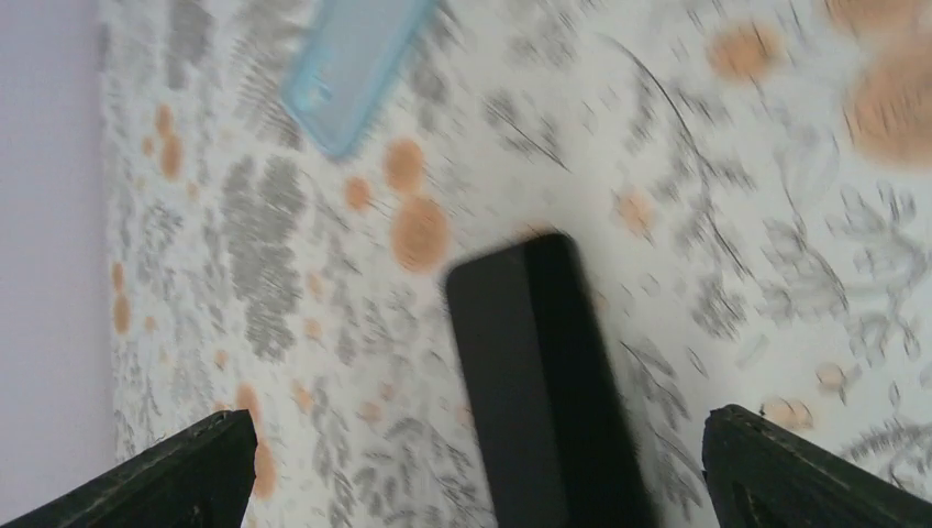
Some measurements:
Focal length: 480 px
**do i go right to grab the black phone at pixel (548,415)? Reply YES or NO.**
YES.

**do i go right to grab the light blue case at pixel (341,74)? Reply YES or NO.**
NO.

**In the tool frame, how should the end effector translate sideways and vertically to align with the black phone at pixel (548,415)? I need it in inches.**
1.2 in right, then 2.5 in down.

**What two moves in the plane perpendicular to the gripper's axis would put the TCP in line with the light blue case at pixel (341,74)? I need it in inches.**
3.3 in left, then 2.1 in up.

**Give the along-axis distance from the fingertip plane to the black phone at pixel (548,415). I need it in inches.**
2.9 in.

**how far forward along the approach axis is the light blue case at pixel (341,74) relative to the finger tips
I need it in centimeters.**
24.3 cm.

